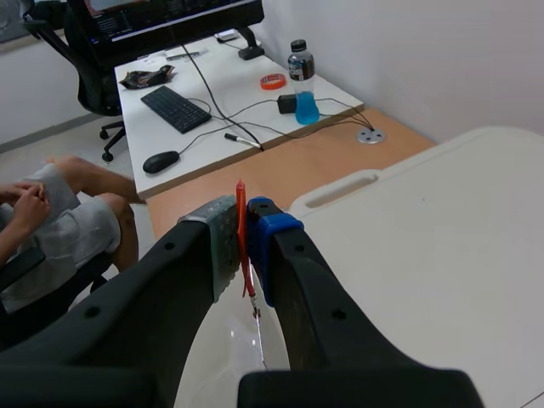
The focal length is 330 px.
Measured from the camera, point <47, 105> is 106.5 inches away.
The range from the camera to point <354, 113> is 37.8 inches.
The camera sees point <524, 256> at a depth of 12.6 inches.
Measured from the camera, point <470, 229> is 13.8 inches away.
The camera is separated from point <329, 21> by 38.7 inches.
Of point <269, 280> and point <189, 140>, the lower depth value goes to point <269, 280>.
